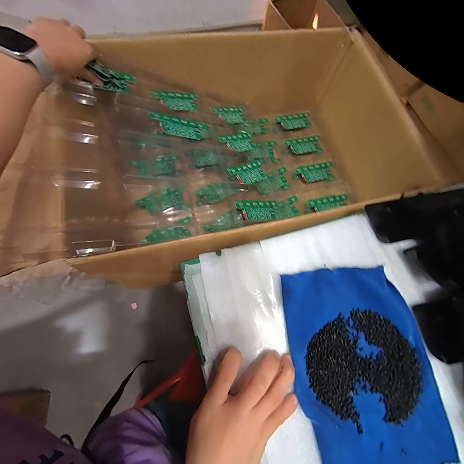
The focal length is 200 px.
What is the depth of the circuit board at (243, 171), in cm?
52.9
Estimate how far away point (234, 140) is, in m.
0.549
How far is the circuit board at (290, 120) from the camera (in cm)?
67.0
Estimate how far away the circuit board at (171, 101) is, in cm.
50.3
